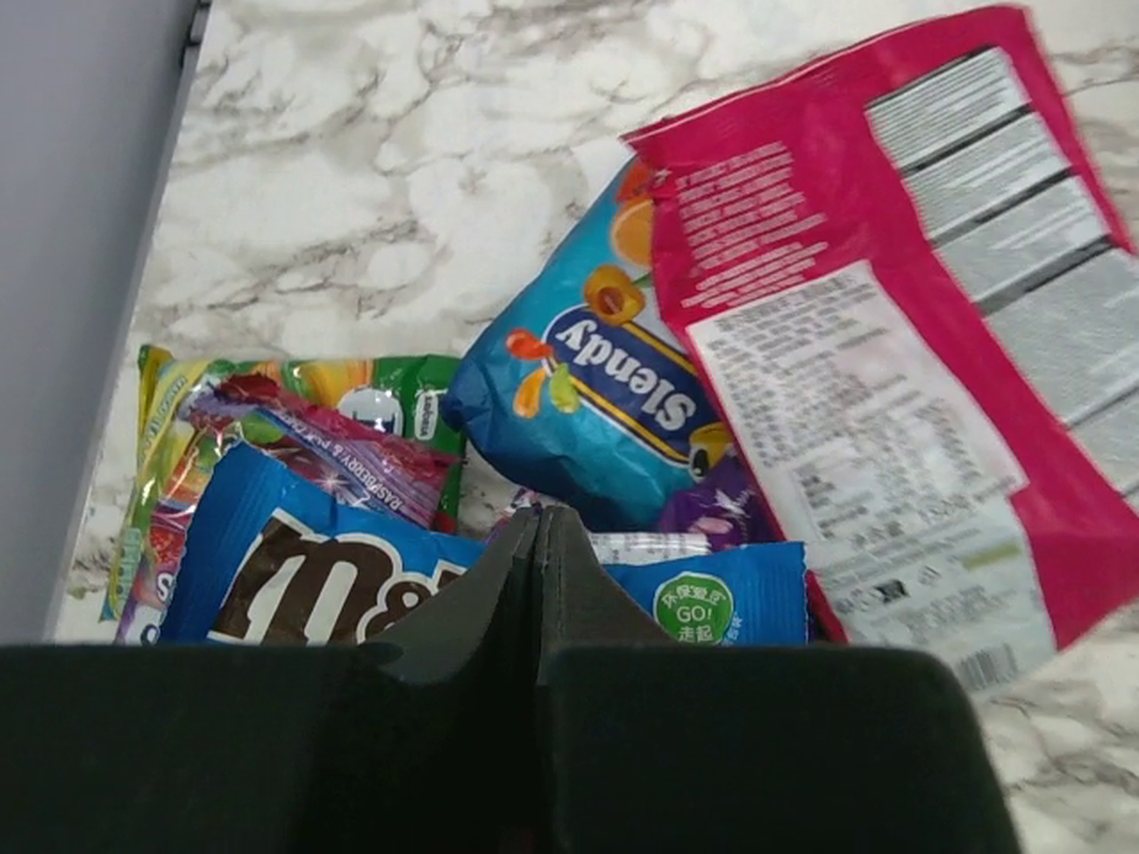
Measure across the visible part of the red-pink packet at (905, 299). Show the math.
True size ≈ 21.7 cm
Opposite edges: (799, 73), (1068, 643)
Size in the image = √((1068 - 799)² + (643 - 73)²) = 630 px
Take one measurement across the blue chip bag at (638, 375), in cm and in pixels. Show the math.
True size ≈ 10.6 cm
Opposite edges: (530, 283), (725, 449)
Size in the image = √((725 - 530)² + (449 - 283)²) = 256 px
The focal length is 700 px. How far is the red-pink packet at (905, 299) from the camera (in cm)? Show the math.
Distance from the camera = focal length × true size / size in the image = 700 × 21.7 / 630 = 24.1 cm
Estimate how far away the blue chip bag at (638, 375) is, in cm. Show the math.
Distance from the camera = focal length × true size / size in the image = 700 × 10.6 / 256 = 29.0 cm
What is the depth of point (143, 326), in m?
0.387
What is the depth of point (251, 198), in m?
0.395
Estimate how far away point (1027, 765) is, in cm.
26.9
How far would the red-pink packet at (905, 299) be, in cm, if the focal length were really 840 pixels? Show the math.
Distance from the camera = focal length × true size / size in the image = 840 × 21.7 / 630 = 28.9 cm
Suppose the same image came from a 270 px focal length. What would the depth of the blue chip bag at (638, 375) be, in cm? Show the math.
Distance from the camera = focal length × true size / size in the image = 270 × 10.6 / 256 = 11.2 cm
